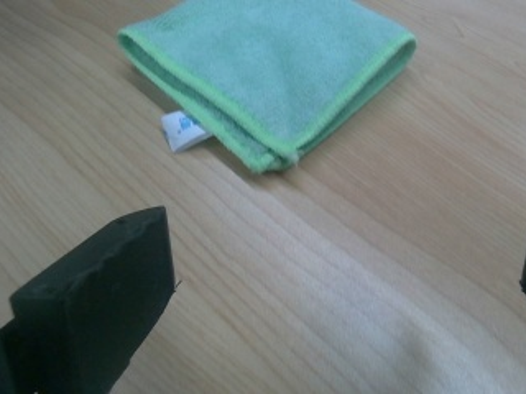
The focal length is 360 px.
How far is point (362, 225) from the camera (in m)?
0.17
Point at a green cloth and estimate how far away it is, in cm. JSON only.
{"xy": [270, 66], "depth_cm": 18.9}
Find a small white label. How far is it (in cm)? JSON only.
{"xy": [183, 132], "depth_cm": 18.0}
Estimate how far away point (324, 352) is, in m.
0.14
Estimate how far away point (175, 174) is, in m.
0.18
